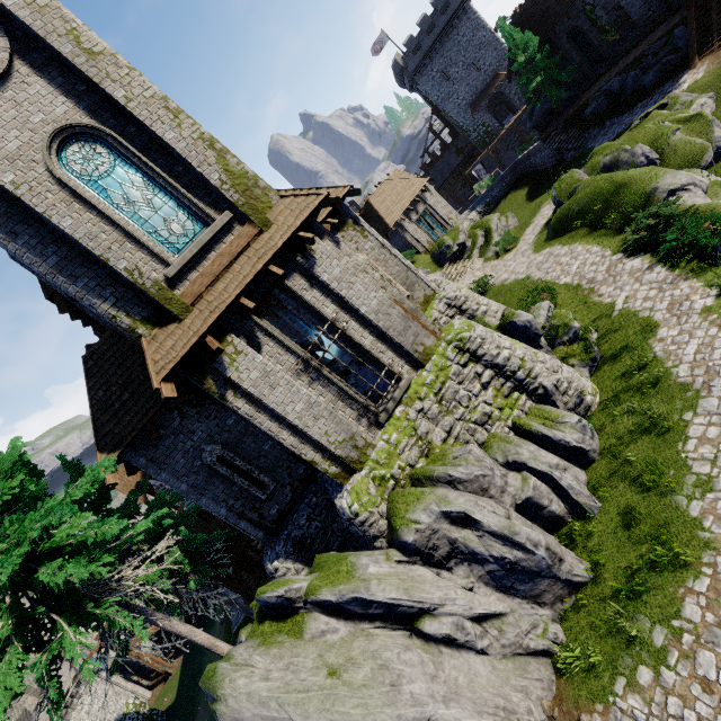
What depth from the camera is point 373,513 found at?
9.68 meters

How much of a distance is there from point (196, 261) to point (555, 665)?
43.0 ft

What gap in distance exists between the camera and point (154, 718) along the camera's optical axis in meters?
30.2

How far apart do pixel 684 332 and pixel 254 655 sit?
14.5m

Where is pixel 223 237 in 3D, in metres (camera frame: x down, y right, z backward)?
(-3.43, -3.80, -10.02)

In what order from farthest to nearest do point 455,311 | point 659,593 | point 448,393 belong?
point 455,311 → point 448,393 → point 659,593

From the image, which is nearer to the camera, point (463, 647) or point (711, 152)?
point (463, 647)

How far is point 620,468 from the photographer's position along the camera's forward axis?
9.84 metres

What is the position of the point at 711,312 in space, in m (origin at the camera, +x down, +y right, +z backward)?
(-1.42, 10.40, -10.69)

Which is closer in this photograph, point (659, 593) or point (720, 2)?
point (659, 593)

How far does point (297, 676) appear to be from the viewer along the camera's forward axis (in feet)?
24.8

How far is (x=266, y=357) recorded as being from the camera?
10039mm

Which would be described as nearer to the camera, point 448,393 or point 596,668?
point 596,668

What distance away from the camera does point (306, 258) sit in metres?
10.6

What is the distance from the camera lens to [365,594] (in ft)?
27.3

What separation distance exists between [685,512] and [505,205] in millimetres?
33670

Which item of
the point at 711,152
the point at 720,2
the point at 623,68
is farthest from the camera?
the point at 623,68

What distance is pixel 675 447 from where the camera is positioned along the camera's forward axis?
9.10m

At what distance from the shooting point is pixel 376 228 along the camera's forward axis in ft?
113

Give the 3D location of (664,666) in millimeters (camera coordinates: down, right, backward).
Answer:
(5850, 5806, -6895)

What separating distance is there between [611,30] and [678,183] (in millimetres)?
26742

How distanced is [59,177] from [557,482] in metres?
15.0

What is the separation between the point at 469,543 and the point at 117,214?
1200 cm
